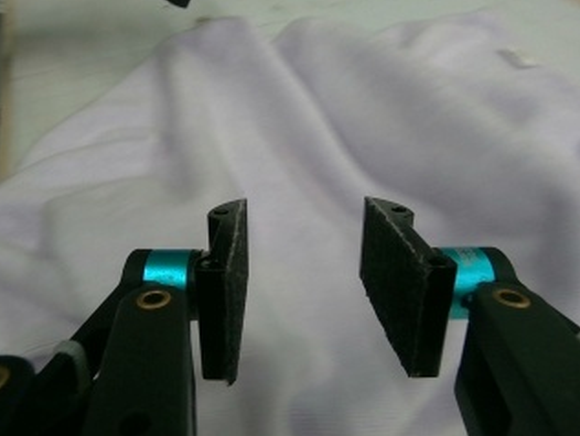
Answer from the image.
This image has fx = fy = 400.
Q: distance between pixel 152,112 and pixel 273,367? Use a full sentence. The actual distance between pixel 152,112 and pixel 273,367 is close to 20 cm.
Where along the depth axis is pixel 485,83, counting from the camera? Use a full sentence. Pixel 485,83 lies at roughly 30 cm from the camera.
What's the z-distance of pixel 152,112 from the camera? Use a full sentence. Seen from the camera, pixel 152,112 lies at a depth of 28 cm.
Now find how far pixel 485,83 is from pixel 416,152. Use a full sentence. Measured in 3D, the distance from pixel 416,152 to pixel 485,83 is 10 cm.
